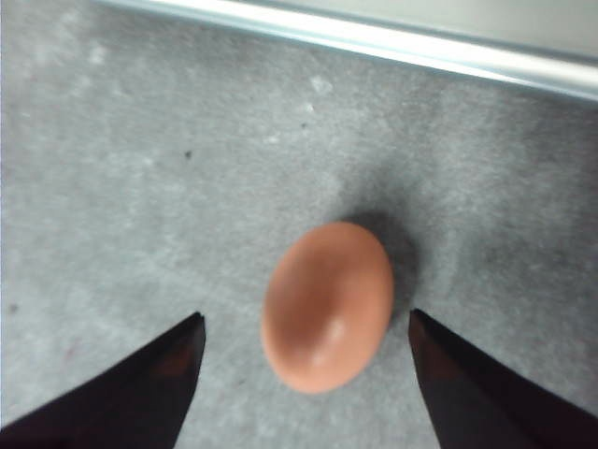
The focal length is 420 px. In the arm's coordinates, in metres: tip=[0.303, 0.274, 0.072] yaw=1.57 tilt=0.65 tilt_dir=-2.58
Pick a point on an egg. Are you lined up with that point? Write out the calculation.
Egg: pixel (327, 309)
Where the gripper would land if lowered vertically: (321, 322)
Gap right in the image ≈ 0.002 m
Gap up in the image ≈ 0.004 m
Image right, in the arm's axes = (cos(yaw), sin(yaw)) = (cos(1.57), sin(1.57)) = (0.001, 1.000)
Image up, in the arm's axes = (-sin(yaw), cos(yaw)) = (-1.000, 0.001)
Move = gap right × image right + gap up × image up = 0.002 × (0.001, 1.000) + 0.004 × (-1.000, 0.001) = (-0.004, 0.002) m
Target = tip + move = (0.303, 0.274) + (-0.004, 0.002) = (0.299, 0.276) m
Distance to move = √((-0.004)² + 0.002²) = 0.004 m
Lined up (within 0.02 m)? 0.004 < 0.02, so yes
